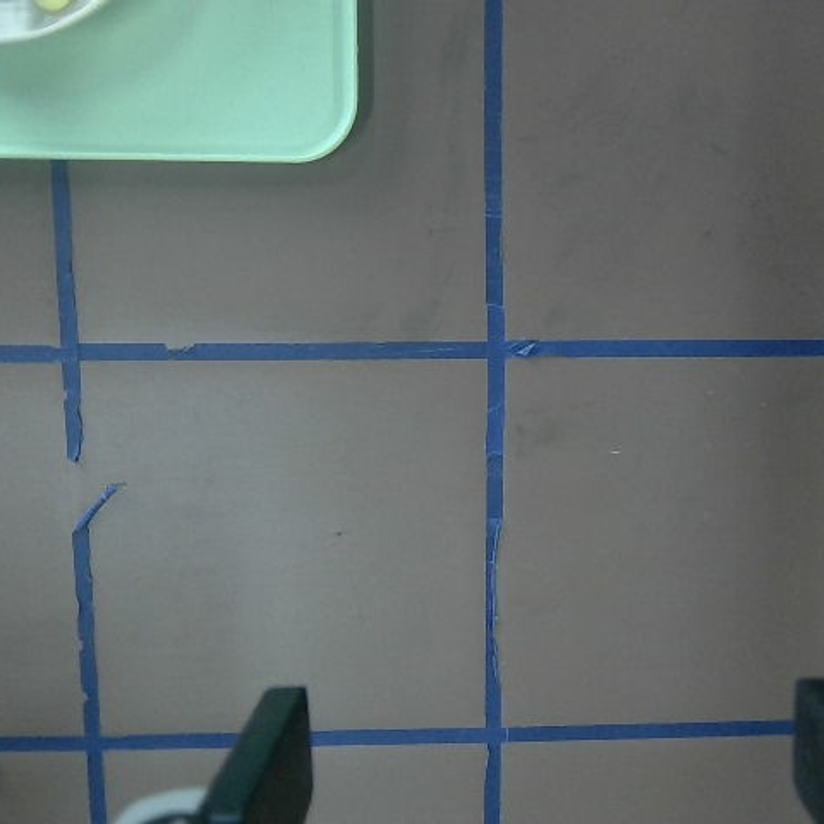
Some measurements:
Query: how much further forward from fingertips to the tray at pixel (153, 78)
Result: 11.8 in.
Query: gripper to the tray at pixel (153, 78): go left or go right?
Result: From what I can see, left.
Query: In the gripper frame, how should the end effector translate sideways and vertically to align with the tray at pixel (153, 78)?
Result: You'd move 7.8 in left and 8.4 in up.
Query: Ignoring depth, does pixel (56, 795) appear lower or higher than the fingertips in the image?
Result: Pixel (56, 795) is lower in the image.
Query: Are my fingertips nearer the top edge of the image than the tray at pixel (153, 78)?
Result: No.
